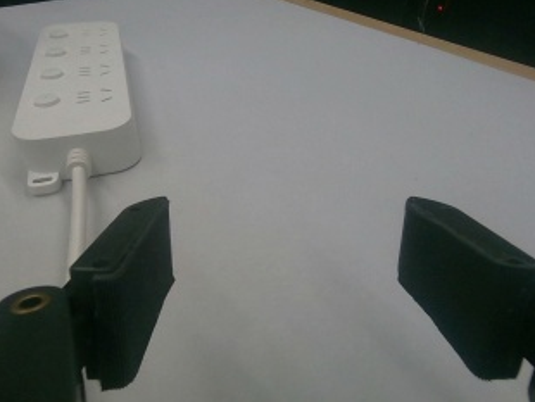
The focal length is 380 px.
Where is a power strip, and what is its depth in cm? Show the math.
Pixel: (73, 113)
Edge pixels: (16, 116), (128, 94)
Size in the image = sqrt((128 - 16)**2 + (116 - 94)**2) = 114 px
Real size ~ 6.7 cm
Distance from the camera = focal length * real size / size in the image = 380 * 6.7 / 114 = 22.3 cm
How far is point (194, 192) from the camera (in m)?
0.22
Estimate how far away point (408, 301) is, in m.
0.17
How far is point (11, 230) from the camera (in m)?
0.20
